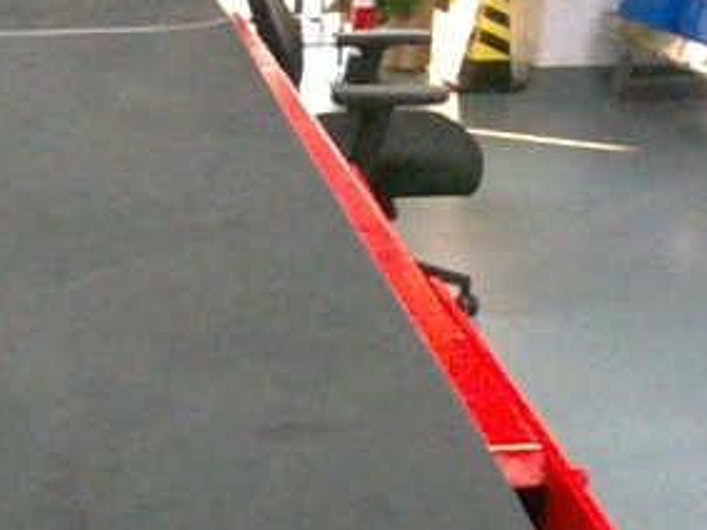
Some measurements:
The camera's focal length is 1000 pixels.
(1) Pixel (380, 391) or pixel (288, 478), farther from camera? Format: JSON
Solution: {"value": "pixel (380, 391)"}
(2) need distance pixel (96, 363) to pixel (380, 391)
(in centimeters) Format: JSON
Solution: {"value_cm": 17.4}
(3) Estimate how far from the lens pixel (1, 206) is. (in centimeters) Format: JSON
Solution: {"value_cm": 85.6}
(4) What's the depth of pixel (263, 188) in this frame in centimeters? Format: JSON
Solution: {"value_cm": 92.3}
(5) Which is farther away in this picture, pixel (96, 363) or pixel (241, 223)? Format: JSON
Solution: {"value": "pixel (241, 223)"}
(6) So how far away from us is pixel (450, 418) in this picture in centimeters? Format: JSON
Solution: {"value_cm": 55.7}
